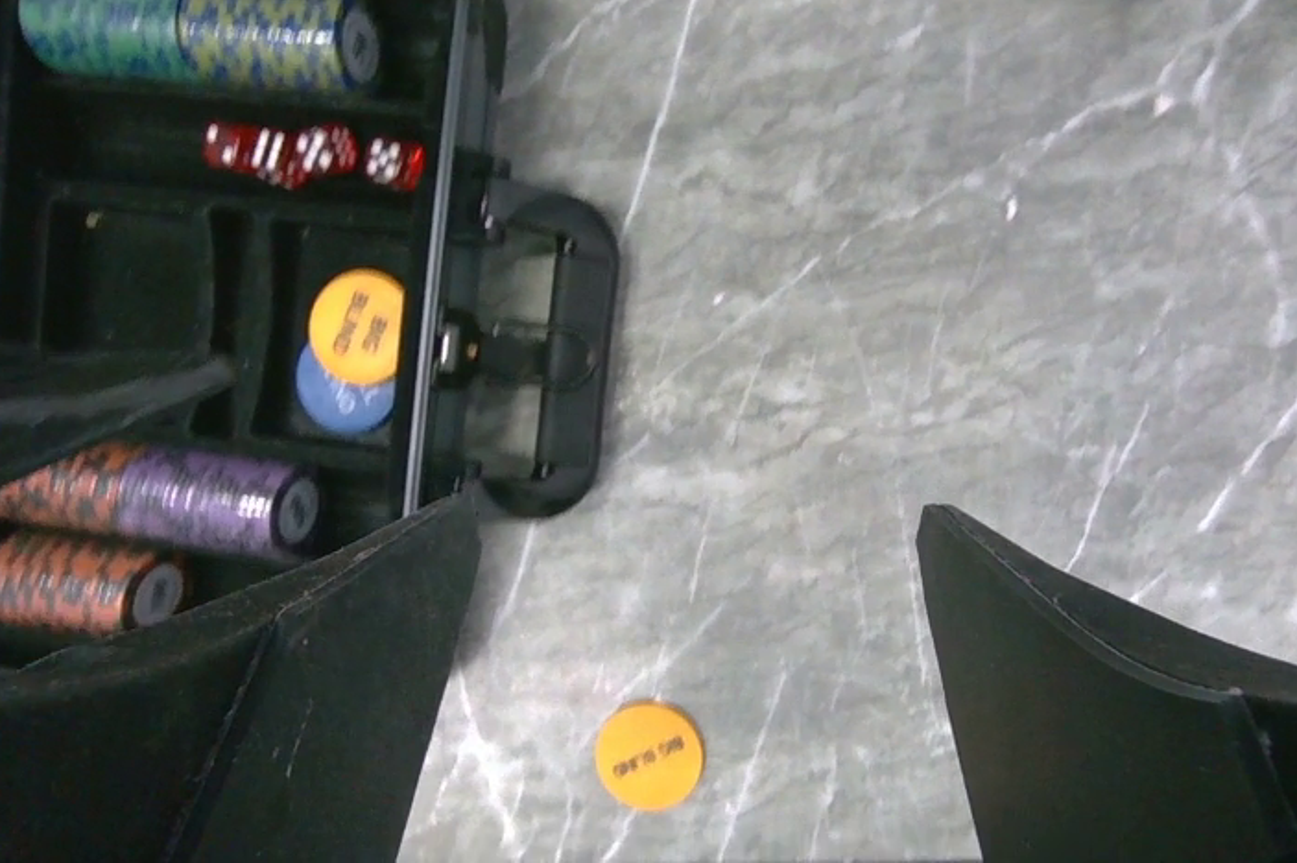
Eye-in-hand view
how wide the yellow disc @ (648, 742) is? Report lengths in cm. around 4.9 centimetres
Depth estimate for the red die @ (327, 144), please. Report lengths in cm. around 33.5 centimetres
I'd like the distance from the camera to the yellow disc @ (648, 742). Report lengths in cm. around 35.3 centimetres
